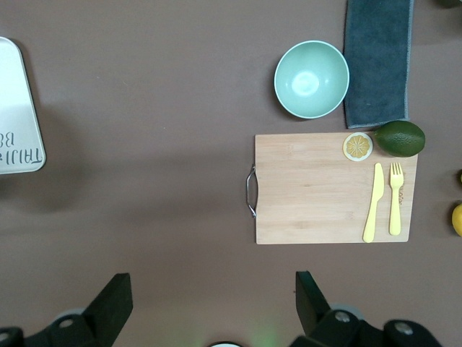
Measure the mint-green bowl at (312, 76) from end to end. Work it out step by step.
Real size ≈ 13.6 cm
Edges: (311, 40), (311, 118)
Apparent size = 118 - 40 = 78 px
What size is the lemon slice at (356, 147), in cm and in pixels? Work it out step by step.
Real size ≈ 5.8 cm
Edges: (347, 157), (368, 136)
Apparent size = sqrt((368 - 347)^2 + (157 - 136)^2) = 30 px
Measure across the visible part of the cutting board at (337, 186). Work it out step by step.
Real size ≈ 32.3 cm
Edges: (258, 188), (414, 186)
Apparent size = sqrt((414 - 258)^2 + (188 - 186)^2) = 156 px
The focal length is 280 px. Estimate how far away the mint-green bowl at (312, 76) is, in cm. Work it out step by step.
Depth = focal length * real size / apparent size = 280 * 13.6 / 78 = 48.8 cm
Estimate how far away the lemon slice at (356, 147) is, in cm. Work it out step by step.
Depth = focal length * real size / apparent size = 280 * 5.8 / 30 = 54.1 cm
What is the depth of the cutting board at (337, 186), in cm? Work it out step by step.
Depth = focal length * real size / apparent size = 280 * 32.3 / 156 = 58.0 cm
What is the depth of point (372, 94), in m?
0.544
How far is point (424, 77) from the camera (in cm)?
53.6
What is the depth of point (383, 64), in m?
0.531
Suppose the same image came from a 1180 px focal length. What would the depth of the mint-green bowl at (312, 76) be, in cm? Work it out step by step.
Depth = focal length * real size / apparent size = 1180 * 13.6 / 78 = 205.7 cm
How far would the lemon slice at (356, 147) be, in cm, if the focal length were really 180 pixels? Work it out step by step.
Depth = focal length * real size / apparent size = 180 * 5.8 / 30 = 34.8 cm
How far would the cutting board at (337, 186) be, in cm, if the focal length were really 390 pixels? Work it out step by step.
Depth = focal length * real size / apparent size = 390 * 32.3 / 156 = 80.7 cm
